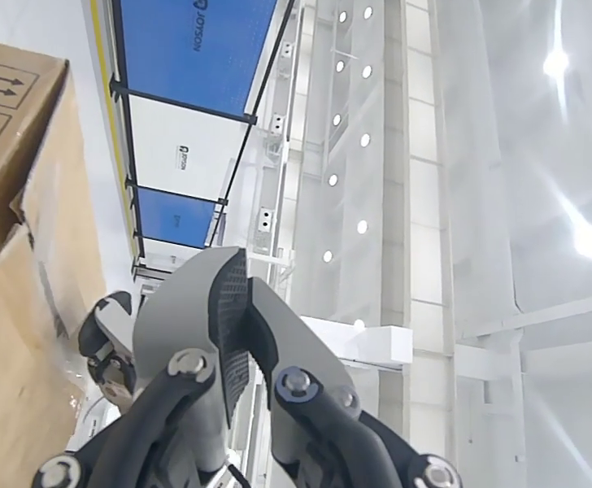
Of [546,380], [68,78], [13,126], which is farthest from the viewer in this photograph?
[546,380]

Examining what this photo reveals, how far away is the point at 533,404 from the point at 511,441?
848 millimetres

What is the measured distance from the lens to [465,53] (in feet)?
34.497

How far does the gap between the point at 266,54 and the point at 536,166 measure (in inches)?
311.04

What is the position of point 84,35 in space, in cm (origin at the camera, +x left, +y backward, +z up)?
(122.3, -219.2, 122.5)

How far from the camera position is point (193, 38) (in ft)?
8.541

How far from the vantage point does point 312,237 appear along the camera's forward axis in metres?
11.301

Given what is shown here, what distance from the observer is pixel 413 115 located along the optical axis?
10.388m

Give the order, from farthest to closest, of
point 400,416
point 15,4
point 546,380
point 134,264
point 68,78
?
point 400,416, point 546,380, point 134,264, point 15,4, point 68,78

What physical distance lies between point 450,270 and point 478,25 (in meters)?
6.099

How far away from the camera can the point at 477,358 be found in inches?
351.28

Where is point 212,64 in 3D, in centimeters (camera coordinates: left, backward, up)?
(58.9, -279.2, 127.1)

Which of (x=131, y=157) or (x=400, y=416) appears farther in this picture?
(x=400, y=416)

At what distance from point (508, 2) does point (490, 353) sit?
812.6 cm

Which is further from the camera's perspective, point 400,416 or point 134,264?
point 400,416

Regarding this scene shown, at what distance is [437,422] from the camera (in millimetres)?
8356

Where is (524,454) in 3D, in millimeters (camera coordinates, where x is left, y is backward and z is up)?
(-4143, -7069, -3809)

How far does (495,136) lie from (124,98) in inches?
350.85

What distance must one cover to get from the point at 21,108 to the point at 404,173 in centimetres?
1045.9

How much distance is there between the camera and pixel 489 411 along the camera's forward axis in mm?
8317

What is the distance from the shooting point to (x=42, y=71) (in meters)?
0.209

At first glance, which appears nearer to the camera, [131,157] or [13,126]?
[13,126]

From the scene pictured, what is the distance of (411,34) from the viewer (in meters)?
10.858
